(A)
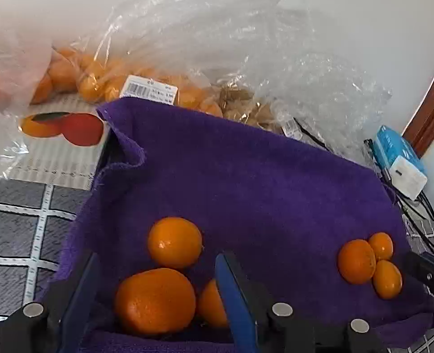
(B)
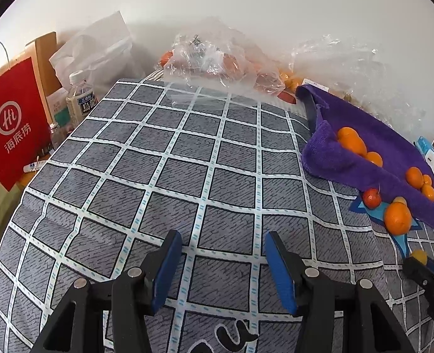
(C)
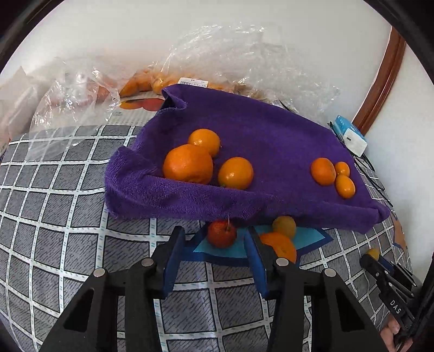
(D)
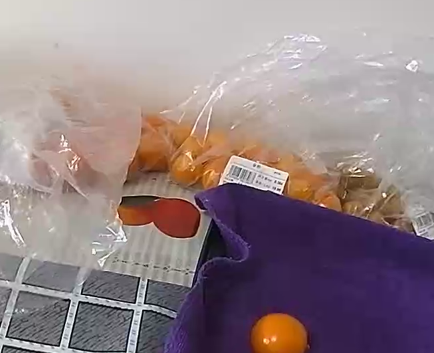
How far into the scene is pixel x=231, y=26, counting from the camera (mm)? ~413 mm
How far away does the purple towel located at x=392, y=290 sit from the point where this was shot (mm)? ~311 mm
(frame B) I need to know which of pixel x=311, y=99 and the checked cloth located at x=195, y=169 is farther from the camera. Pixel x=311, y=99
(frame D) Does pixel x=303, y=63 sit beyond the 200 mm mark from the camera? Yep
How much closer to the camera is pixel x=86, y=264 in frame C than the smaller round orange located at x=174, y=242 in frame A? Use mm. 70 mm
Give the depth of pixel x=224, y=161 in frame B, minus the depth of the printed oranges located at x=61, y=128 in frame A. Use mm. -55 mm
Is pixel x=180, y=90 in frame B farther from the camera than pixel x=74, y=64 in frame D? Nope
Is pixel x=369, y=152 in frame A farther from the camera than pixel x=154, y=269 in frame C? Yep
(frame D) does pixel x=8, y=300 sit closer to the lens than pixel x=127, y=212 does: Yep
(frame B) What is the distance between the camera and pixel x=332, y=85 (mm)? ~344 mm
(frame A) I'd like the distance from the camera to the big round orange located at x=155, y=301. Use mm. ~117 mm
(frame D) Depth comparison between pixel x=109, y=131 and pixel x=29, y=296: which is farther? Pixel x=109, y=131
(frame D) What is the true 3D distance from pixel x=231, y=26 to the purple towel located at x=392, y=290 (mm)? ~304 mm
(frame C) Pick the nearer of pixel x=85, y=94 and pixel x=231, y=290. Pixel x=231, y=290
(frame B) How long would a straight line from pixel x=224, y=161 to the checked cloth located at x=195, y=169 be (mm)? ~29 mm
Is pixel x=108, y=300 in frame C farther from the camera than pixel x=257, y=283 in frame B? Nope
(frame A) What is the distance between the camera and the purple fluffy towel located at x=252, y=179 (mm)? ~270 mm
